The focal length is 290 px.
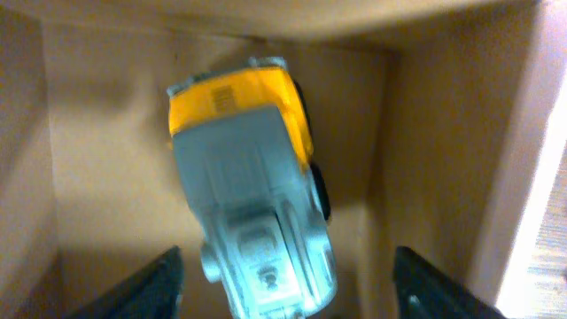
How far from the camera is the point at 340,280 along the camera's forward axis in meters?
0.184

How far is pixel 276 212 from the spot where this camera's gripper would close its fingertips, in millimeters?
17

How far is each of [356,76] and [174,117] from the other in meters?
0.098

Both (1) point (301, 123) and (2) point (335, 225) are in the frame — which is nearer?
(1) point (301, 123)

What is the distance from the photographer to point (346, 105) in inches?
6.32

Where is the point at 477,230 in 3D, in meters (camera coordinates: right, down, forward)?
(0.054, 0.020, 0.078)

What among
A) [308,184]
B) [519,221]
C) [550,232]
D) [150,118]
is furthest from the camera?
[550,232]

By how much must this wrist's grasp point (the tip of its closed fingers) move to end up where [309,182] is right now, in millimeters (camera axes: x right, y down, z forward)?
(11, -26, 11)

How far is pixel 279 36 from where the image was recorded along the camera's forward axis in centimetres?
14.0

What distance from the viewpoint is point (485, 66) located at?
8.0 cm

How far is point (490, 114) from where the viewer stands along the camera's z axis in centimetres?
7.7

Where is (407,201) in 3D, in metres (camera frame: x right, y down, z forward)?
(0.054, 0.018, 0.123)

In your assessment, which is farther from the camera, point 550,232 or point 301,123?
point 550,232

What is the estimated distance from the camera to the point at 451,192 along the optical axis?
92 mm

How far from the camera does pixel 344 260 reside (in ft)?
0.592

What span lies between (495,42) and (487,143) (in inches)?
1.09

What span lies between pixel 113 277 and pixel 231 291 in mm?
116

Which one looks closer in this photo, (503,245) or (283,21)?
(503,245)

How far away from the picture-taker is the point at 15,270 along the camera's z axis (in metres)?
0.147

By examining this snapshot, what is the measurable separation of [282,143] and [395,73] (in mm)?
90

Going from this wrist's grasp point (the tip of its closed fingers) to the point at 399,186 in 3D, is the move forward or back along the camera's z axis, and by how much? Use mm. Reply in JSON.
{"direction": "forward", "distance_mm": 37}

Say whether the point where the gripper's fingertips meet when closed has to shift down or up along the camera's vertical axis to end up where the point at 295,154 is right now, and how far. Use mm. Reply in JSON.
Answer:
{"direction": "up", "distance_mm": 36}

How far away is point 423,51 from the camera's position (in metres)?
0.123

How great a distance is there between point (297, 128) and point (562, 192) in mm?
187

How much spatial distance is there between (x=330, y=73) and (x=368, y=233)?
0.097 metres

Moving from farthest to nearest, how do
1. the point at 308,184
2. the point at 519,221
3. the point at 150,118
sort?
the point at 150,118
the point at 308,184
the point at 519,221

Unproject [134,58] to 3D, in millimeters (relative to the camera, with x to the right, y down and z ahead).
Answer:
(-78, -53, 152)
